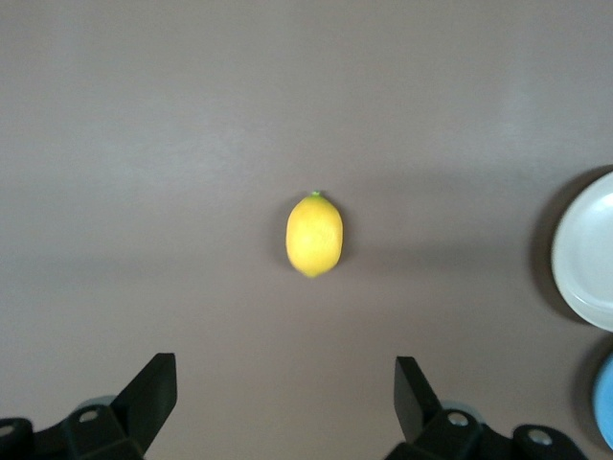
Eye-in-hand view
The plate at (581, 251) sits 42.5 cm from the gripper's fingertips.
On the wrist cam picture, the lemon is away from where the fingers aim, vertically, by 3.9 cm up.
Measured left/right from the fingertips, the lemon sits 1.4 cm to the right.
Moving straight along its axis, the tool tip reaches the level of the lemon after 22.9 cm.
